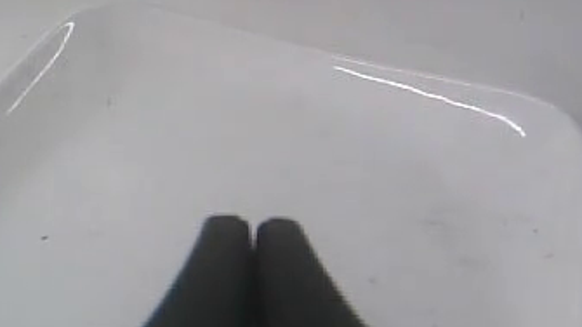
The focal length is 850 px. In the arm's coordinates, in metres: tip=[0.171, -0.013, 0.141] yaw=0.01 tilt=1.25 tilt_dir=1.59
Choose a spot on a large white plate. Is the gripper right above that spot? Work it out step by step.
Large white plate: at (423, 185)
Spot straight below the gripper: below the picture
Offset right in the picture ≈ 0.068 m
Offset up in the picture ≈ 0.160 m
Picture right, in the arm's axes = (cos(yaw), sin(yaw)) = (cos(0.01), sin(0.01)) = (1.000, 0.010)
Picture up, in the arm's axes = (-sin(yaw), cos(yaw)) = (-0.010, 1.000)
Move = offset right × picture right + offset up × picture up = 0.068 × (1.000, 0.010) + 0.160 × (-0.010, 1.000) = (0.066, 0.161) m
Goal = tip + move = (0.171, -0.013) + (0.066, 0.161) = (0.237, 0.148) m
Length of the move = √(0.066² + 0.161²) = 0.174 m
Lined up (within 0.02 m)? 0.174 ≥ 0.02, so no
